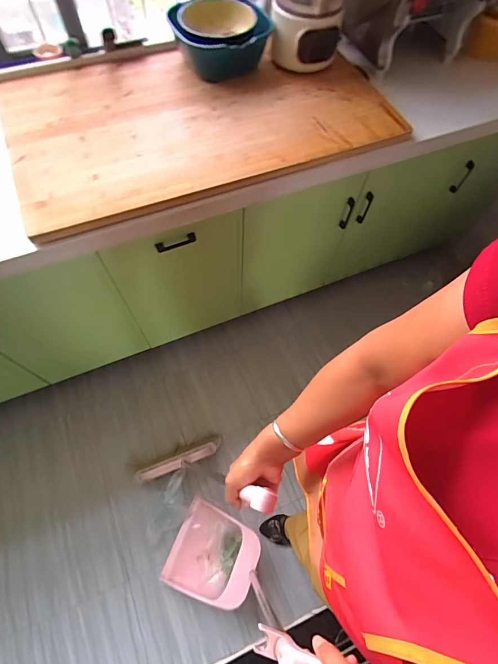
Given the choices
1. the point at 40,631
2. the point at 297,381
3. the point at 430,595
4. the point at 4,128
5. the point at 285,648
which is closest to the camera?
the point at 430,595

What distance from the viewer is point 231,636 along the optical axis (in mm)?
1028

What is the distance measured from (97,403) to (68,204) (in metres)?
0.878

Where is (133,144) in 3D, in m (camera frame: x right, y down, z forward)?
(-0.275, -0.444, 0.819)

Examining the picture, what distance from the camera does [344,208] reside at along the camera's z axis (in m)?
1.089

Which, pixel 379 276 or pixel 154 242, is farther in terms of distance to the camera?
pixel 379 276

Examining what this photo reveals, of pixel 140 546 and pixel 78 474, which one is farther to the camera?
pixel 78 474

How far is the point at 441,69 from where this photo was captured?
3.552 feet

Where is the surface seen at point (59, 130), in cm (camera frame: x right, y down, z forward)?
(-45.8, -48.5, 83.2)

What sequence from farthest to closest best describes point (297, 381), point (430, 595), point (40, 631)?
point (297, 381) > point (40, 631) > point (430, 595)

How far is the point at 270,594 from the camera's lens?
1066 mm

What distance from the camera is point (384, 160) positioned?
3.108ft

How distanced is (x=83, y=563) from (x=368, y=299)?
4.891 feet

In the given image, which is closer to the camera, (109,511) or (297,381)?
(109,511)

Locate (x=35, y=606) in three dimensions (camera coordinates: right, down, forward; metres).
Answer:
(-0.664, 0.856, 1.025)

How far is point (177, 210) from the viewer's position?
0.791 m

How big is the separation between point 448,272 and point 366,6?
109.5 cm

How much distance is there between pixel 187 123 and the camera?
86.9 cm

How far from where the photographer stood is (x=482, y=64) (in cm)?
109.7

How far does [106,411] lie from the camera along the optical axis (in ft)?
4.462

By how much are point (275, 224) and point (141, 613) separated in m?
1.278

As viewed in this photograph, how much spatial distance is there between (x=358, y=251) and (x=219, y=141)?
30.55 inches

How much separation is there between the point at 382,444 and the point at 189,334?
121.0cm
